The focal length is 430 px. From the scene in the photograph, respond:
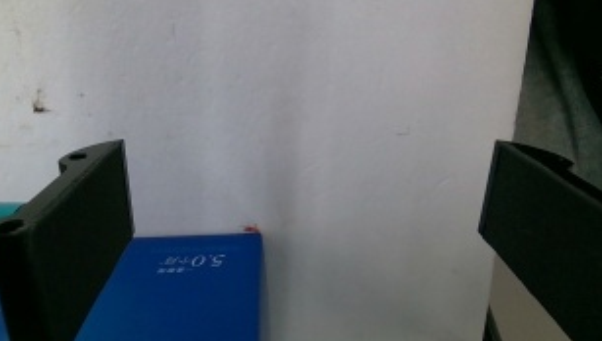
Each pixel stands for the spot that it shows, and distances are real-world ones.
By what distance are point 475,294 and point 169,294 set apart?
19.3 cm

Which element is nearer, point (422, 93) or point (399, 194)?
point (422, 93)

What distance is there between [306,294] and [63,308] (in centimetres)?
21.6

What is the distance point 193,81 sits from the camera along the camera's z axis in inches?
8.69

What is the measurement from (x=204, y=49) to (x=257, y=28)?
0.030 m

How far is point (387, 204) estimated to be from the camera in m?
0.256

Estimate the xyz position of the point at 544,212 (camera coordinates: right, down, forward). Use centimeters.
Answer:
(4.8, 0.8, 8.8)

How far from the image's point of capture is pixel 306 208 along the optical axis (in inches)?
9.96

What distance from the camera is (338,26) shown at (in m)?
0.217

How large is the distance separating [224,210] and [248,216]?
14 mm

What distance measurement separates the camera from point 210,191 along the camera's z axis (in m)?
0.244

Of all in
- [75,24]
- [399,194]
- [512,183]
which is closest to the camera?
[512,183]

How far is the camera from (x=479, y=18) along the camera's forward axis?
0.221m

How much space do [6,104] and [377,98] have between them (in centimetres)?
20.1

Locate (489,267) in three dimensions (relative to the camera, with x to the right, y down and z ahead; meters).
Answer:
(0.117, 0.060, 0.277)

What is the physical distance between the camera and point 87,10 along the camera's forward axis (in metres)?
0.204

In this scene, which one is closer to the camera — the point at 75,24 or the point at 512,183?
the point at 512,183

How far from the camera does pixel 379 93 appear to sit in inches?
9.09

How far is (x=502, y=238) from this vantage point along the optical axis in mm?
101

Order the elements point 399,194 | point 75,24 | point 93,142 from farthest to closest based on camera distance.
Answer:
point 399,194 > point 93,142 > point 75,24

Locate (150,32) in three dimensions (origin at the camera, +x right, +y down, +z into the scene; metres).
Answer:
(-0.078, -0.071, 0.210)

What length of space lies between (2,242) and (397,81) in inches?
7.96

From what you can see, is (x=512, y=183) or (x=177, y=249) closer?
(x=512, y=183)
